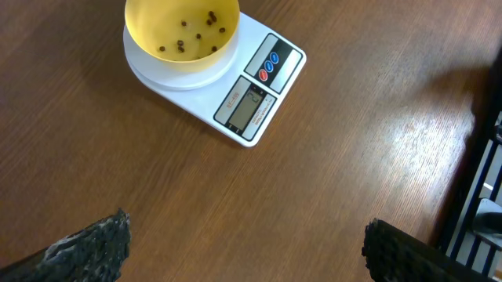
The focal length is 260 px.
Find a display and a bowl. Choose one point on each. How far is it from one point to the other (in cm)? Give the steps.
Display: pixel (249, 103), depth ≈ 32.1 cm
Bowl: pixel (182, 30), depth ≈ 30.9 cm
Offset in the image plane ≈ 12.0 cm
Depth offset = 32.1 - 30.9 = 1.2 cm
Distance = sqrt(offset in the image plane^2 + depth offset^2) = sqrt(12.0^2 + 1.2^2) = 12.1 cm
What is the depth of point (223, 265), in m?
0.298
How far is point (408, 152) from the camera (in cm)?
34.2
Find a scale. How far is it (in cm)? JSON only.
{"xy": [232, 94], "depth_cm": 31.8}
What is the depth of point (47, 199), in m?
0.300
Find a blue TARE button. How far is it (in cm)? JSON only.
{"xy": [269, 66], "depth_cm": 33.1}
